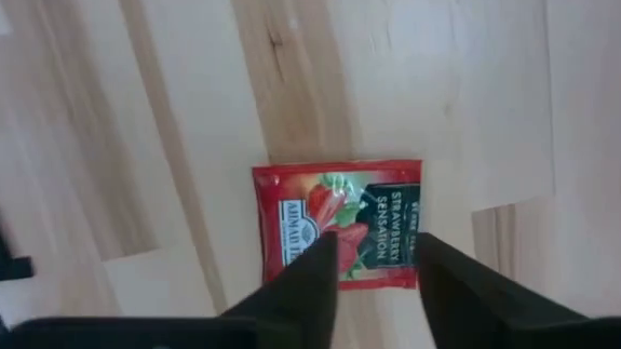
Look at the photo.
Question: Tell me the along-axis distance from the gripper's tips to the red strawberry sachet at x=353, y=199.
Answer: Along where the gripper points, the separation between its tips and the red strawberry sachet at x=353, y=199 is 52 millimeters.

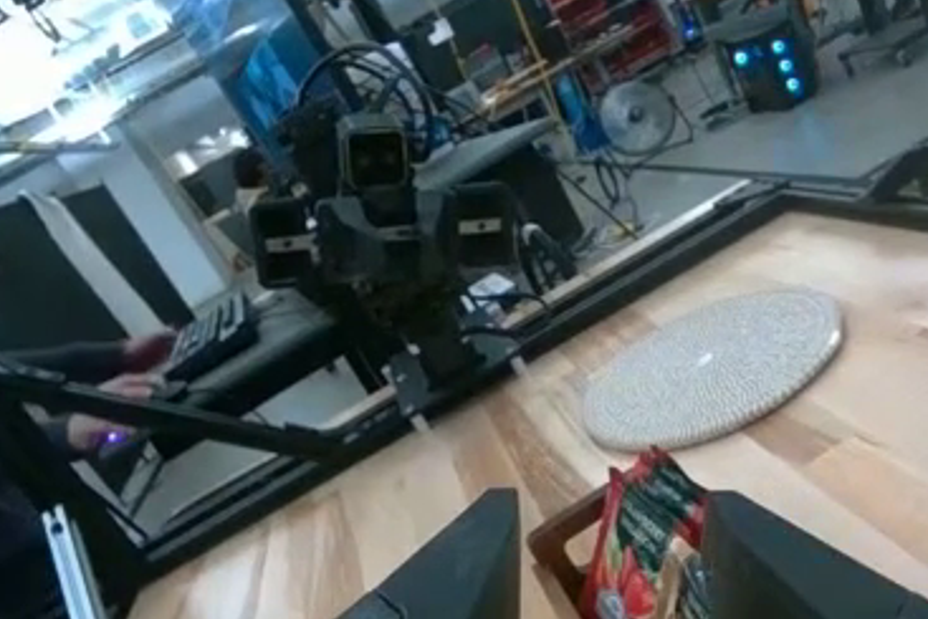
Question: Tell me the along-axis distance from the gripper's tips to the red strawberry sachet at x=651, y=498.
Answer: Along where the gripper points, the separation between its tips and the red strawberry sachet at x=651, y=498 is 223 millimeters.

